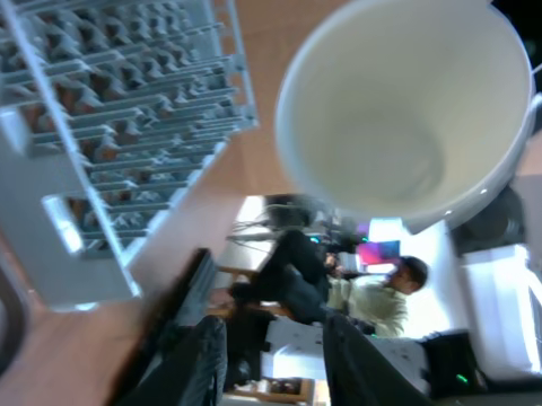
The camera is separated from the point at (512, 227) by 30 cm.
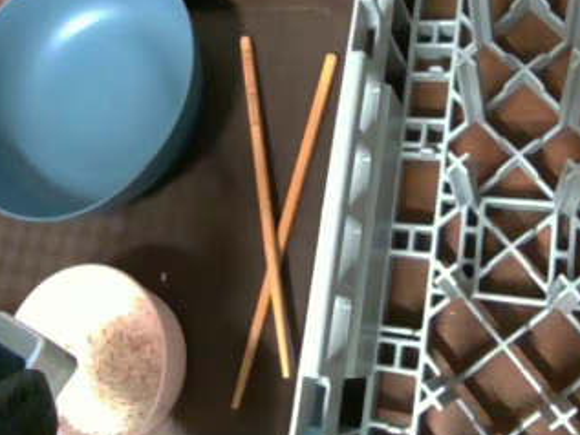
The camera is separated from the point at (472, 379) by 33 cm.
